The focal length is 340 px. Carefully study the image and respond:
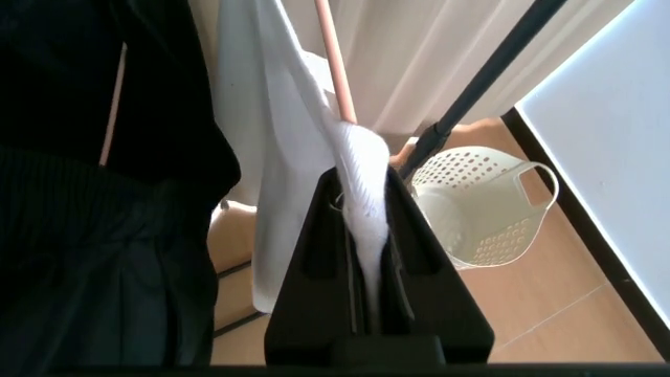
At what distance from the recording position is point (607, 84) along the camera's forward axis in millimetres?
1099

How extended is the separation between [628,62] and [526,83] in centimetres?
29.8

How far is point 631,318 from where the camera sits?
4.045 feet

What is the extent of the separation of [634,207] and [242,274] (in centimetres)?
135.5

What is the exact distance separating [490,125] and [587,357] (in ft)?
3.161

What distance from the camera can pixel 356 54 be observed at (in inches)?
31.32

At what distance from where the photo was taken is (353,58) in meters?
0.803

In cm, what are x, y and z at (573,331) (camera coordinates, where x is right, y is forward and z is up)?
(86.4, 119.1, -50.7)

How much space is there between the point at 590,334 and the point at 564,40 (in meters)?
1.016

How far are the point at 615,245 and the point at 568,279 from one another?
20.2 cm

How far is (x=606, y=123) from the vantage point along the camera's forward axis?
114.1 cm

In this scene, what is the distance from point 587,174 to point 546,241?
0.293 meters

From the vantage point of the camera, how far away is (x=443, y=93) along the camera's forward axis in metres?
1.061

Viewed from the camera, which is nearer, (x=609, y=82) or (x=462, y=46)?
(x=462, y=46)

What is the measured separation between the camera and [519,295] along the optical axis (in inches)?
47.96

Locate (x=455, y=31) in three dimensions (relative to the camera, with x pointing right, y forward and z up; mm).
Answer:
(298, 801, 374)

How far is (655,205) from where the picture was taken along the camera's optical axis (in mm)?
1084

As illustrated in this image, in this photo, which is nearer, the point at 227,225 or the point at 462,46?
the point at 462,46

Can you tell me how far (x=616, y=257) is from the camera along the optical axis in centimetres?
123.1

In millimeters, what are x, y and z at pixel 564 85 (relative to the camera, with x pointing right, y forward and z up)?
(859, 1229, 381)
